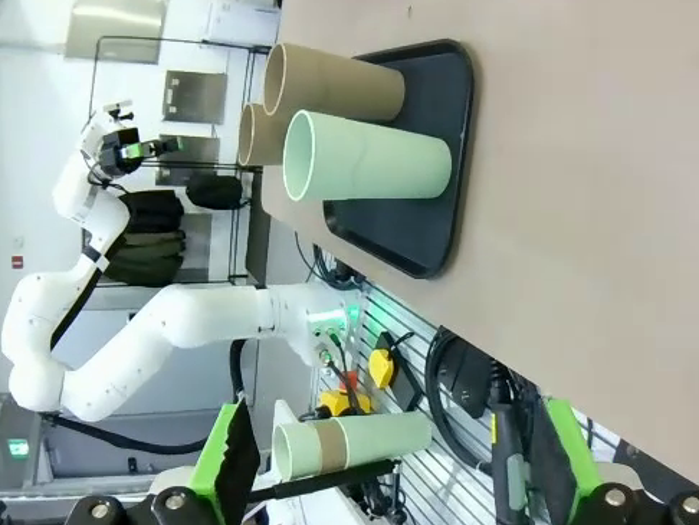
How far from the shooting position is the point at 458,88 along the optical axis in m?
0.52

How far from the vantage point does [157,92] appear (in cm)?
395.2

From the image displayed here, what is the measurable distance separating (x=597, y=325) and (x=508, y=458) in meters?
0.30

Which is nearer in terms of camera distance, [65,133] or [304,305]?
[304,305]

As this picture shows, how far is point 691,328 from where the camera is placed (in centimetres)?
28.9

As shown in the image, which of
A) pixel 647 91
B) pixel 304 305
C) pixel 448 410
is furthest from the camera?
pixel 304 305

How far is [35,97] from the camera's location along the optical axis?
3.55 metres

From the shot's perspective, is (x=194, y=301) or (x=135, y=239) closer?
(x=194, y=301)

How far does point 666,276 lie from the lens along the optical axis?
0.31 meters

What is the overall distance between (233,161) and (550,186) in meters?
4.29

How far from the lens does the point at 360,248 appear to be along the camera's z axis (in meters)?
0.70

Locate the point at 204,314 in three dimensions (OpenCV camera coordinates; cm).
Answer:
(-27.8, 9.8, 96.8)

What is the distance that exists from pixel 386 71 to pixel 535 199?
285 mm

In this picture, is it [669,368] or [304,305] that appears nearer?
[669,368]

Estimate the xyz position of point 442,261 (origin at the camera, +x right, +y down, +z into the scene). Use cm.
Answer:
(9.6, -0.2, 53.1)

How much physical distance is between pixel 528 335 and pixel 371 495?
647 millimetres

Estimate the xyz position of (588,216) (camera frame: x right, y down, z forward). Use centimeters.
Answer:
(18.4, -3.6, 37.1)

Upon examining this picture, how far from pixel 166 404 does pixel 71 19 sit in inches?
139.67

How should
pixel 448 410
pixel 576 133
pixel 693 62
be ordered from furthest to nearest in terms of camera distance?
pixel 448 410 > pixel 576 133 > pixel 693 62

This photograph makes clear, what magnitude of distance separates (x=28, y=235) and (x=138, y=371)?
12.078 ft

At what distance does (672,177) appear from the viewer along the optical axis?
0.30m

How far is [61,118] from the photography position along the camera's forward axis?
369.3cm

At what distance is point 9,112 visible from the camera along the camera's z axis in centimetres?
349.4
